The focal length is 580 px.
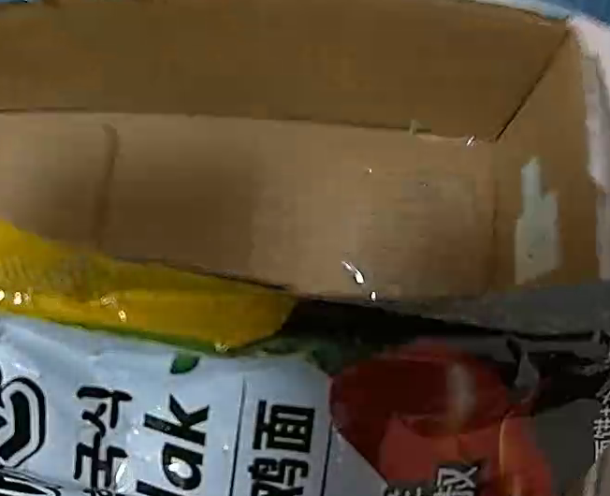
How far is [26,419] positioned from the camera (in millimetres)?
57

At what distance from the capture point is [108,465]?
60 millimetres

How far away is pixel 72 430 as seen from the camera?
5.8 centimetres

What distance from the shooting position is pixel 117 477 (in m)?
0.060

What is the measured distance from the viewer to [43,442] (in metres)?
0.058

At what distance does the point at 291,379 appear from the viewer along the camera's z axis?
0.193 feet

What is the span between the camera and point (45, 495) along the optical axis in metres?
0.062

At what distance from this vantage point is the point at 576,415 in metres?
0.064

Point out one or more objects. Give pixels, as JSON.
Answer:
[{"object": "noodle packet", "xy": [207, 456]}]
